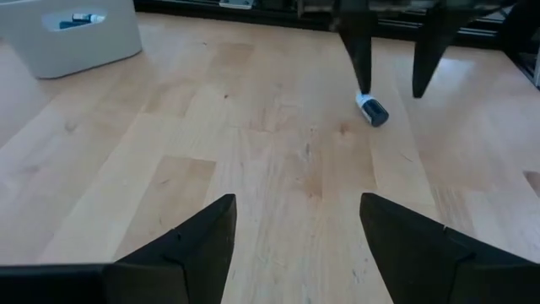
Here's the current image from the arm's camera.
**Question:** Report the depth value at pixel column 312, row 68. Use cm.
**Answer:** About 34.6cm from the camera.

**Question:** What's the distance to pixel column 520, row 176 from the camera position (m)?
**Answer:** About 0.247m.

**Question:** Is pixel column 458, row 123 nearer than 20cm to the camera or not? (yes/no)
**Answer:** no

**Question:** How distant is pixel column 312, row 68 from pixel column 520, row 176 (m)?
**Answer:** Around 0.239m.

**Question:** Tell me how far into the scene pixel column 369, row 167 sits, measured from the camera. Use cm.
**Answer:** Close to 24.4cm.

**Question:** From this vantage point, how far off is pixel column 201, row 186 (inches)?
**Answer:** I'd estimate 8.8in.

